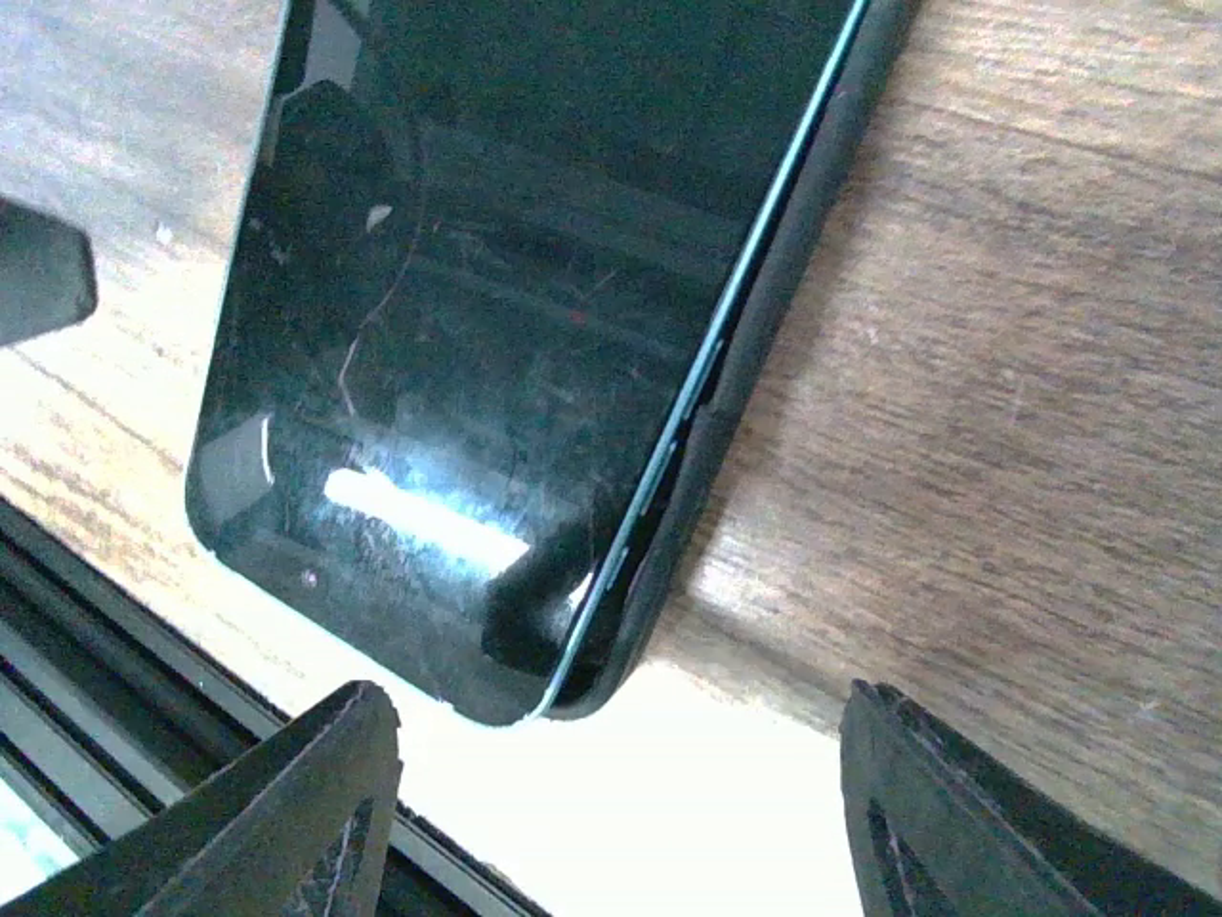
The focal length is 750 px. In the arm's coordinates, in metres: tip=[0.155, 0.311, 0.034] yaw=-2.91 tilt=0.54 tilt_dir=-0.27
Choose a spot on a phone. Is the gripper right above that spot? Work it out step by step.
Phone: pixel (527, 230)
Where the gripper would land: (687, 658)
Gap right in the picture ≈ -0.015 m
Gap up in the picture ≈ 0.062 m
Picture right, in the arm's axes = (cos(yaw), sin(yaw)) = (cos(-2.91), sin(-2.91)) = (-0.973, -0.230)
Picture up, in the arm's axes = (-sin(yaw), cos(yaw)) = (0.230, -0.973)
Move = gap right × picture right + gap up × picture up = -0.015 × (-0.973, -0.230) + 0.062 × (0.230, -0.973) = (0.029, -0.057) m
New position = tip + move = (0.155, 0.311) + (0.029, -0.057) = (0.184, 0.254) m
Length of the move = √(0.029² + (-0.057)²) = 0.064 m
Lined up (within 0.02 m)? 0.064 ≥ 0.02, so no
